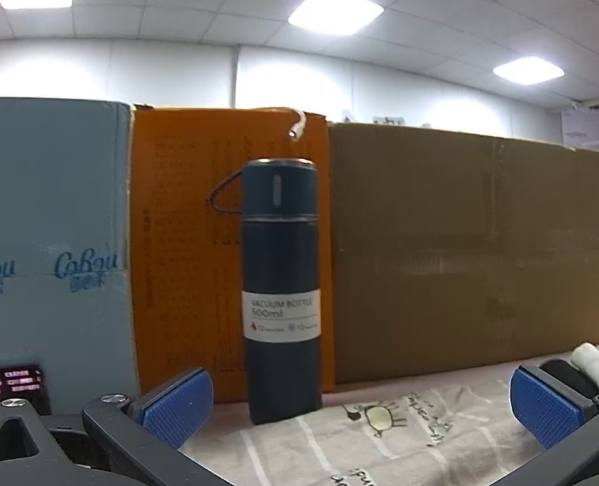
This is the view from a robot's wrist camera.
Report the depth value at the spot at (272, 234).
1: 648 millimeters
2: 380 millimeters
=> 2: 380 millimeters
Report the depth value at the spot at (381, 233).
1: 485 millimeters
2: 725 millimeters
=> 1: 485 millimeters
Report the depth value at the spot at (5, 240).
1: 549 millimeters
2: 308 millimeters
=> 2: 308 millimeters
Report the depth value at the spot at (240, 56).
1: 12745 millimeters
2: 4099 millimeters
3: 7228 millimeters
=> 2: 4099 millimeters
